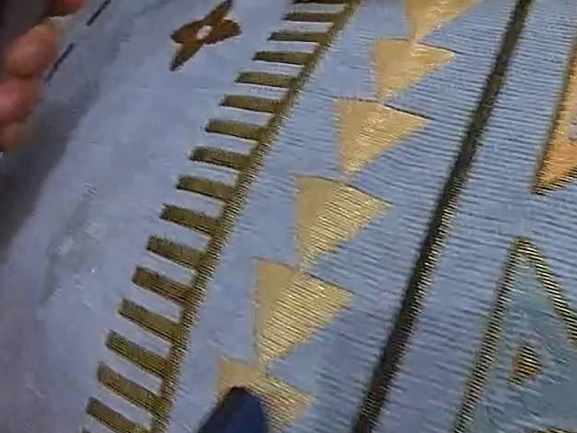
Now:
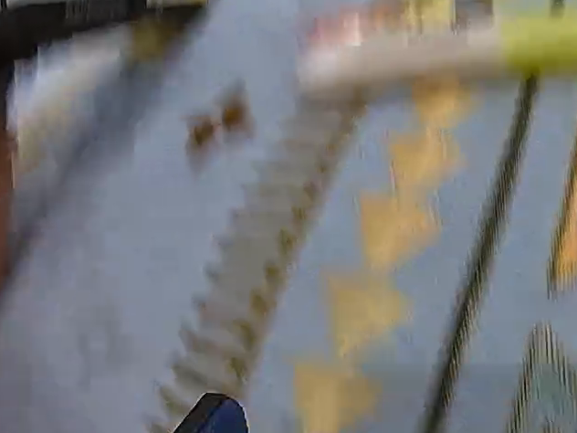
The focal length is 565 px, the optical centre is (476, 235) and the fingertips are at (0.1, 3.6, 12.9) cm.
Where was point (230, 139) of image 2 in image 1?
[217, 48]
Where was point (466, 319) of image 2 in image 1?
[443, 225]
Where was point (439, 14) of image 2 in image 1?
out of view
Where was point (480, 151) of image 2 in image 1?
[470, 56]
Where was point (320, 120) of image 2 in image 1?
[308, 28]
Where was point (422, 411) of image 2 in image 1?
[388, 321]
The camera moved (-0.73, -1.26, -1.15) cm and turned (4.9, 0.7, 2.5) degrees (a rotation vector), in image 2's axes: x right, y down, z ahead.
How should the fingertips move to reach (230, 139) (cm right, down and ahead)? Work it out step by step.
Match in image 1: (217, 48)
Lens distortion: too large to triangulate
Depth ≈ 20.3 cm
Right of the camera ≈ -9.6 cm
Down from the camera ≈ -3.7 cm
From the fingertips = (right, down, depth) − fingertips = (-9.6, -3.7, 20.3) − (0.1, 3.6, 12.9) = (-9.7, -7.3, 7.4) cm
Between the fingers? no
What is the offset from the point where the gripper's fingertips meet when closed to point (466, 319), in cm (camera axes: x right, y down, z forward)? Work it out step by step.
Match in image 1: (443, 225)
Lens distortion: small
Corrected for the turn = (443, 225) rotated by (-4.9, -0.7, -2.5) degrees = (437, 275)
Parallax in y = 275 − 319 = -44 px
Pixels from centre = 275 − 235 = 40 px
Depth = (focal length × move down − pixels from centre × move ahead) / parallax = (565 × (-1.26) − 40 × (-1.15)) / (-44) = (-711.9 − (-46)) / (-44) = -665.9 / (-44) = 15.1 cm
Right of the camera = (x − centre x) × depth / focal length = (466 − 476) × 15.1 / 565 = -0.3 cm
Down from the camera = (y − centre y) × depth / focal length = (319 − 235) × 15.1 / 565 = 2.2 cm
From the fingertips = (right, down, depth) − fingertips = (-0.3, 2.2, 15.1) − (0.1, 3.6, 12.9) = (-0.4, -1.4, 2.2) cm
Between the fingers? no
